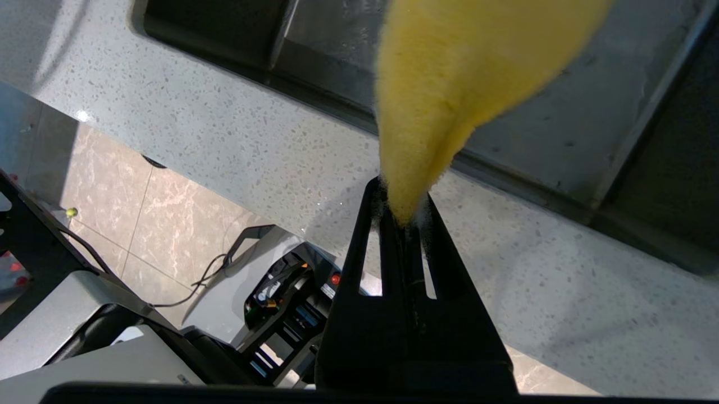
Input: Estimate the camera's range to the spot at pixel x=585, y=335. Answer in inches. Just the number.
Output: 9.8
Input: Estimate the camera's range to the spot at pixel x=699, y=54. Answer in inches. Just the number.
Output: 14.2
Input: Estimate the camera's range to the spot at pixel x=112, y=218. Answer in inches. Just the number.
Output: 61.4
Input: Estimate the camera's range to the spot at pixel x=220, y=229. Answer in inches. Just the number.
Output: 55.1
Input: Estimate the camera's range to the spot at pixel x=668, y=227. Answer in inches. Just the number.
Output: 11.9
